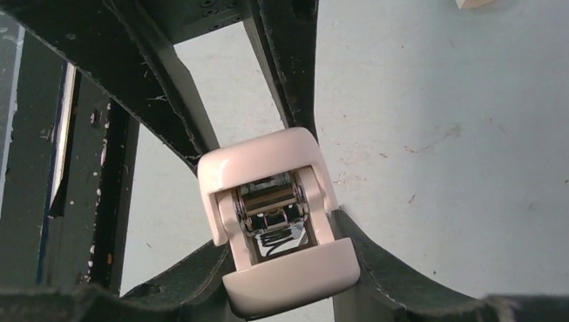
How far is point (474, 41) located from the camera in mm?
263

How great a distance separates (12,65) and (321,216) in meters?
0.446

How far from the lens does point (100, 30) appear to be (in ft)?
0.295

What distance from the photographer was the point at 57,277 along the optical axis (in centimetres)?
36.0

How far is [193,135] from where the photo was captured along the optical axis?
12.0 centimetres

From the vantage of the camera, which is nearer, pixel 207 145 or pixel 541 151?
pixel 207 145

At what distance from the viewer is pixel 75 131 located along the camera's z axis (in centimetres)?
36.8

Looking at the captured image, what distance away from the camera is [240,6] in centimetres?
14.1

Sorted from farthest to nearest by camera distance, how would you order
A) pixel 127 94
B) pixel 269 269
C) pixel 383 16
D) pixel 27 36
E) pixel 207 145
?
pixel 27 36, pixel 383 16, pixel 207 145, pixel 127 94, pixel 269 269

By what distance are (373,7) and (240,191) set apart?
25.1 centimetres

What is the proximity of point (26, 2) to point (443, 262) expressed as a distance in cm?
26.3

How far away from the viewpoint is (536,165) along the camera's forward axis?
0.799 feet

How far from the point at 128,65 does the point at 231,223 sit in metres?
0.052

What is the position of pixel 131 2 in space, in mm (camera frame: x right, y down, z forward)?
(-42, -43, 105)

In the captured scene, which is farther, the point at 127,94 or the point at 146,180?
the point at 146,180

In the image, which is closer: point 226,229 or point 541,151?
point 226,229

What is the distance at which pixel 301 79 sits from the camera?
11.8 centimetres

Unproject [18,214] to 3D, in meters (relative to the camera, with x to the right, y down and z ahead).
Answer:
(-0.266, 0.053, 0.379)

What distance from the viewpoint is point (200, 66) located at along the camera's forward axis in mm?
332

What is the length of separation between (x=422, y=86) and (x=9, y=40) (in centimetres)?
41.7

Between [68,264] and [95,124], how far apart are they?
0.136 meters

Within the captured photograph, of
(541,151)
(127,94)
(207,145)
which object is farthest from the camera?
(541,151)

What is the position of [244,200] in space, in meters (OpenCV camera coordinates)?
(-0.009, 0.009, 0.084)
